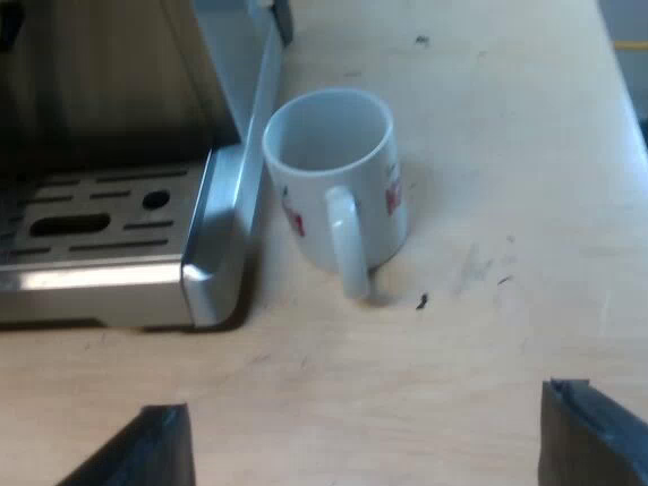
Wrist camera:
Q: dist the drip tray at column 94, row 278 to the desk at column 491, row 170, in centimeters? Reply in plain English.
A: Straight-line distance, the drip tray at column 94, row 278 to the desk at column 491, row 170: 28.6 cm.
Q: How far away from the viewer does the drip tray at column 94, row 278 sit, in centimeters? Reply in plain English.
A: From the lens, the drip tray at column 94, row 278 is about 42.8 cm away.
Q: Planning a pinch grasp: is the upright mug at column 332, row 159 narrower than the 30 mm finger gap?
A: Nope.
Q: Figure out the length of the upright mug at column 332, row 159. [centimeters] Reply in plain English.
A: The overall length of the upright mug at column 332, row 159 works out to 13.8 cm.
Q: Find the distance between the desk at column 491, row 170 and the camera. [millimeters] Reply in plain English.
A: The estimated depth of the desk at column 491, row 170 from the camera is 513 mm.
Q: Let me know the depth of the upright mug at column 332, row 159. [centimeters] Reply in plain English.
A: The upright mug at column 332, row 159 has a depth from the camera of 47.2 cm.
